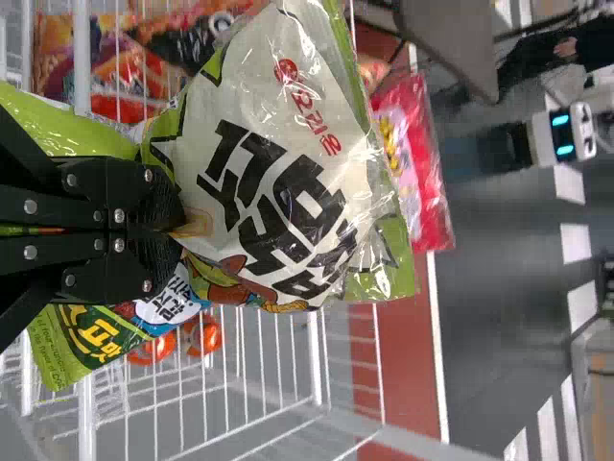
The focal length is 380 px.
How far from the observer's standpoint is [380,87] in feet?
1.244

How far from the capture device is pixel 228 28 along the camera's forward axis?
0.338 metres

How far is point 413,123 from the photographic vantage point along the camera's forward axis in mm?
370

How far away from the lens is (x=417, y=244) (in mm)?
375

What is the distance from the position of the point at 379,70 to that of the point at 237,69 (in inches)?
10.85

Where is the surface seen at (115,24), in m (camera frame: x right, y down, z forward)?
(-0.261, -0.273, 0.500)

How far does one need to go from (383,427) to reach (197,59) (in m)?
0.411

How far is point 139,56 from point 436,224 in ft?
1.402

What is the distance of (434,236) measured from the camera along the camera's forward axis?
37.9 centimetres

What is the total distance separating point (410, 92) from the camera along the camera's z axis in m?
0.375

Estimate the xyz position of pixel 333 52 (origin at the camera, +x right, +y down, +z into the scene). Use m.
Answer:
(0.009, -0.071, 0.153)

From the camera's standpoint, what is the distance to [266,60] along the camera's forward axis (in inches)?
5.74

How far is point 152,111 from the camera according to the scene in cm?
49.2

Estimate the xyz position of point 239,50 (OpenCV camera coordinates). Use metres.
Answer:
(-0.028, -0.070, 0.148)

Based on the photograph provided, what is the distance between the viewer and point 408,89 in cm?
37.5
